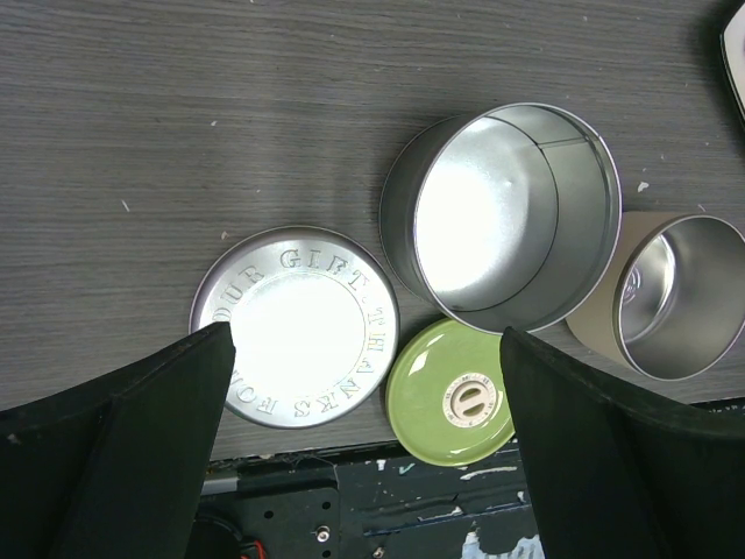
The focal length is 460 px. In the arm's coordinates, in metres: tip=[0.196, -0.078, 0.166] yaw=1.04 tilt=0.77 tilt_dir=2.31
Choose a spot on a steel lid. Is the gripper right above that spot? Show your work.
Steel lid: pixel (304, 296)
Spot straight below the gripper: (306, 275)
Gap right in the picture ≈ -0.002 m
Gap up in the picture ≈ -0.013 m
Picture right, in the arm's axes = (cos(yaw), sin(yaw)) = (cos(1.04), sin(1.04)) = (0.506, 0.862)
Picture up, in the arm's axes = (-sin(yaw), cos(yaw)) = (-0.862, 0.506)
Move = gap right × picture right + gap up × picture up = -0.002 × (0.506, 0.862) + (-0.013) × (-0.862, 0.506) = (0.010, -0.008) m
Goal = tip + move = (0.196, -0.078) + (0.010, -0.008) = (0.206, -0.086) m
Length of the move = √(0.010² + (-0.008)²) = 0.013 m
Lined up (within 0.02 m)? 0.013 < 0.02, so yes
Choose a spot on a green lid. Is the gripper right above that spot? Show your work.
Green lid: pixel (446, 402)
Spot straight below the gripper: (306, 275)
Gap right in the picture ≈ 0.099 m
Gap up in the picture ≈ -0.096 m
Picture right, in the arm's axes = (cos(yaw), sin(yaw)) = (cos(1.04), sin(1.04)) = (0.506, 0.862)
Picture up, in the arm's axes = (-sin(yaw), cos(yaw)) = (-0.862, 0.506)
Move = gap right × picture right + gap up × picture up = 0.099 × (0.506, 0.862) + (-0.096) × (-0.862, 0.506) = (0.133, 0.037) m
Goal = tip + move = (0.196, -0.078) + (0.133, 0.037) = (0.329, -0.041) m
Length of the move = √(0.133² + 0.037²) = 0.138 m
Lined up (within 0.02 m)? 0.138 ≥ 0.02, so no
